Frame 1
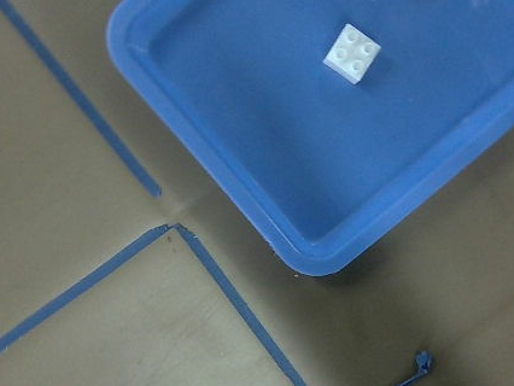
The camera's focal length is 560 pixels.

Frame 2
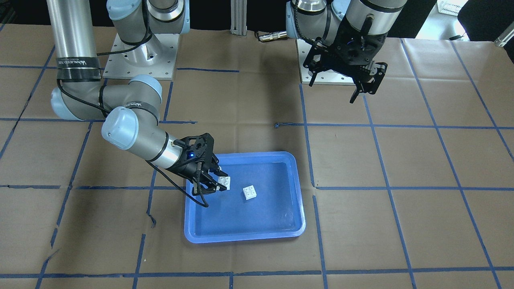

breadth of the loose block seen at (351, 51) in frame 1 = 3 cm.
